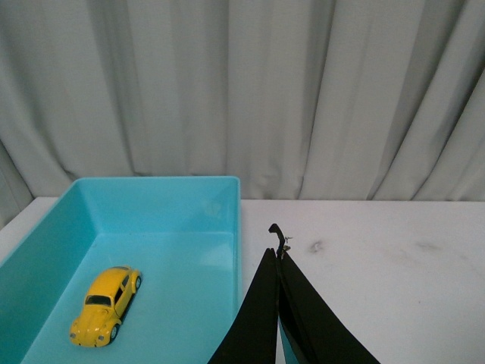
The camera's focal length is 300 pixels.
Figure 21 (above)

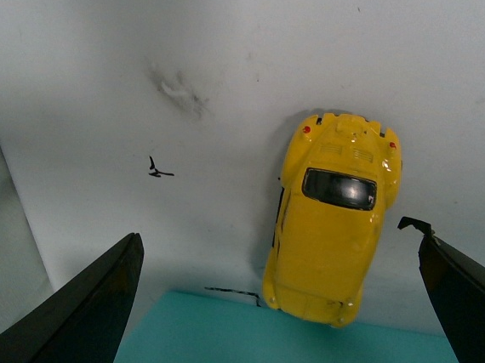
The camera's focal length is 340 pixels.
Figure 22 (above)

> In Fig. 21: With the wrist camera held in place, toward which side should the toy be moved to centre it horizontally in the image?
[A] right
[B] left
A
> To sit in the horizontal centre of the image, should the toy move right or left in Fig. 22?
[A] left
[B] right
A
